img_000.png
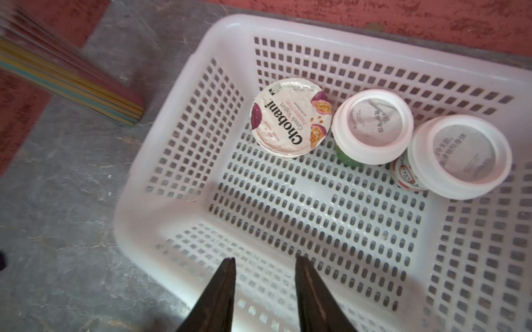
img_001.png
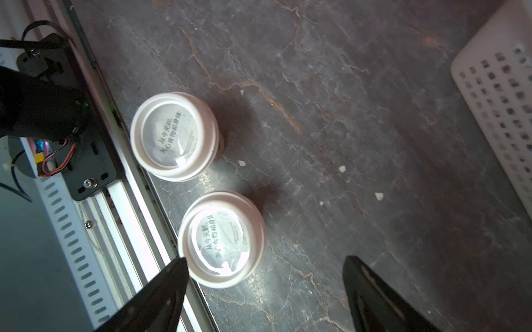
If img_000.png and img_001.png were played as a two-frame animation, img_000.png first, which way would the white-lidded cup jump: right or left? left
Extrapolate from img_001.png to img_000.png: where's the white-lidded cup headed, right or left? right
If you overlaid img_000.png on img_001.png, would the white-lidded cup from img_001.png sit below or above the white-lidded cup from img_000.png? below
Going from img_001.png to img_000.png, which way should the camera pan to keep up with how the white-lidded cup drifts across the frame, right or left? right
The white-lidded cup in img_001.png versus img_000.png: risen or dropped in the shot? dropped
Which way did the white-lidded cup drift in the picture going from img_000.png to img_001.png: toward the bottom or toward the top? toward the bottom
